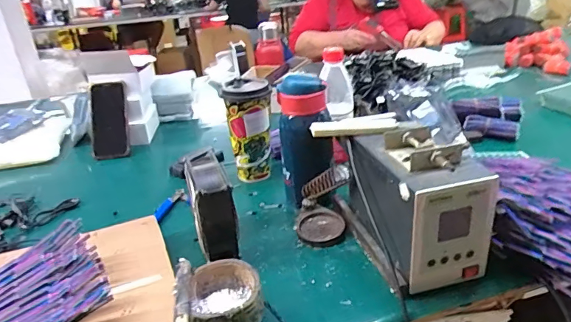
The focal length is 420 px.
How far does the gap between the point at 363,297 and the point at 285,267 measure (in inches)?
4.23

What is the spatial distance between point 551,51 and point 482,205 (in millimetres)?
1084

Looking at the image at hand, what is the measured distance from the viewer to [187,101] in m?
1.055

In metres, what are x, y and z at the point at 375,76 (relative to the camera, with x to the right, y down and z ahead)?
(0.163, -0.154, 0.763)

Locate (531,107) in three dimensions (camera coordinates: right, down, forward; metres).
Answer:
(0.587, -0.128, 0.999)

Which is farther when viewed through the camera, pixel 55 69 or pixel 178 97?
pixel 55 69

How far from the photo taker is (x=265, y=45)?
1.294 m

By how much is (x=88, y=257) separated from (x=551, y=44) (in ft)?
4.557

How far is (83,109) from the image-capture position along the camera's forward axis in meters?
0.927

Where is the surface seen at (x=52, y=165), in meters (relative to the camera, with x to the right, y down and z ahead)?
(-0.471, 0.008, 0.847)

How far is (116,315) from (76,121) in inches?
25.17

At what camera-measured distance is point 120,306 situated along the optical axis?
444 mm

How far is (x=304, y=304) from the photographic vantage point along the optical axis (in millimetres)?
480

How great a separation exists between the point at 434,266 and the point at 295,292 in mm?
161

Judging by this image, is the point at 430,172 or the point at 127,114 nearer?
the point at 430,172

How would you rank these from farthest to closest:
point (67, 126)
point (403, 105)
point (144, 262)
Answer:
point (67, 126)
point (403, 105)
point (144, 262)

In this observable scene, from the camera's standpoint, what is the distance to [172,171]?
2.623ft

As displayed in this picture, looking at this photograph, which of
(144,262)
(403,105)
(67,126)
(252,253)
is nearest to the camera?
(144,262)

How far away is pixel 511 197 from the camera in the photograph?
47.9 centimetres

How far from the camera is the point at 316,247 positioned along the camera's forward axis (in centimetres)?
56.5

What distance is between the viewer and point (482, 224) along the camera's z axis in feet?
1.488

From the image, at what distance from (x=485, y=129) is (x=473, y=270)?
451 mm

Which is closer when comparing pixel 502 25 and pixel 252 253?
pixel 252 253
